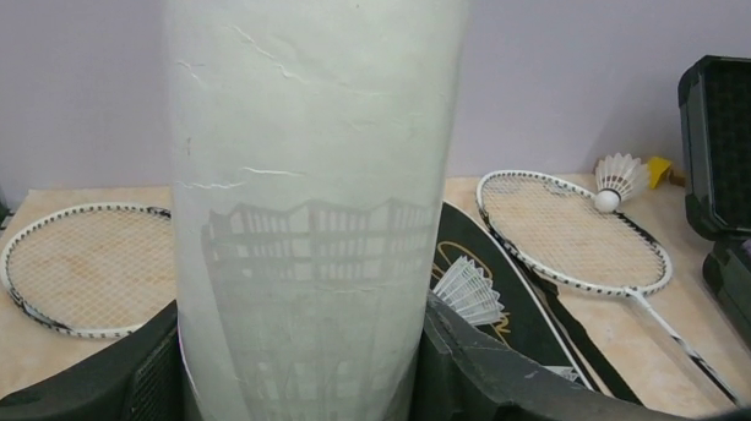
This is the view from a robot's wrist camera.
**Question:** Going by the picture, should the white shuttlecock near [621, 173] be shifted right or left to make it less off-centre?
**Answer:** left

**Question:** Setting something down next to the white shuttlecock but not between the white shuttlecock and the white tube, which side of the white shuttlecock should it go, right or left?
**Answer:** right

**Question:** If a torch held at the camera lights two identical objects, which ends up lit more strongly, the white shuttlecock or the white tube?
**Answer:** the white tube

